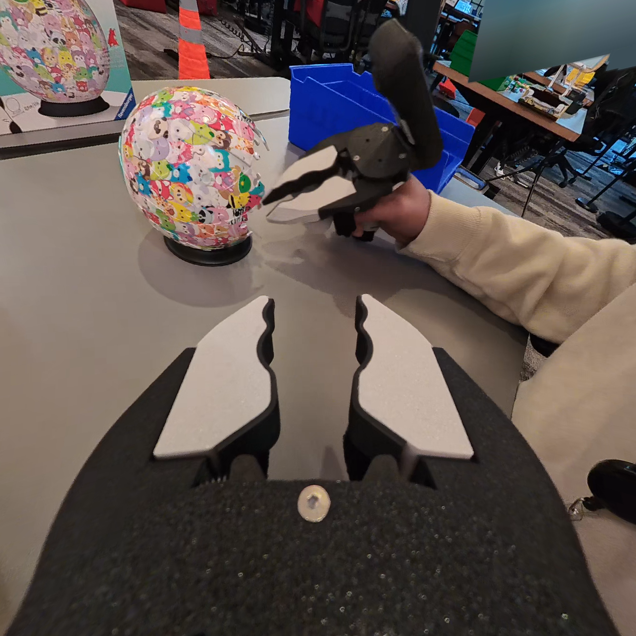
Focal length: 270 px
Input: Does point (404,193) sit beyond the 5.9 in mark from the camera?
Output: Yes
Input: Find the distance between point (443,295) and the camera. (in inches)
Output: Approx. 13.8 in
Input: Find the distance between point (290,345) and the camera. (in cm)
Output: Approx. 24.9 cm
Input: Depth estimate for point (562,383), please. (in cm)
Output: Approx. 24.4 cm
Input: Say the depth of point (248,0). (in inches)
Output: Approx. 143.2 in
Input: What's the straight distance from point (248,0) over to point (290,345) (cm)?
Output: Approx. 559.2 cm
